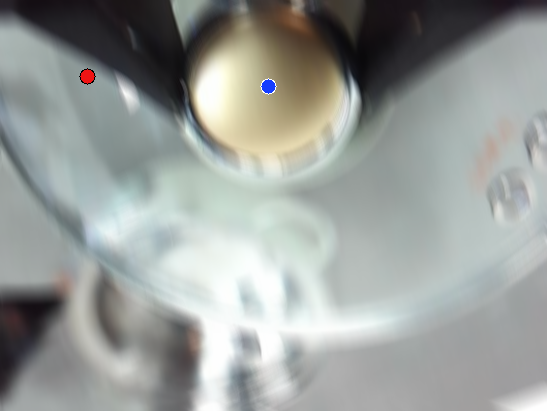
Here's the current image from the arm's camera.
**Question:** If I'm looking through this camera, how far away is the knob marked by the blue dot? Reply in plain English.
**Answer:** 10.6cm.

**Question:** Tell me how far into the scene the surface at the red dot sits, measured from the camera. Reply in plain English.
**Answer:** Depth: 43.6cm.

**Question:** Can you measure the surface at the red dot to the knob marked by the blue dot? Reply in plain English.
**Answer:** Straight line: 38.4cm.

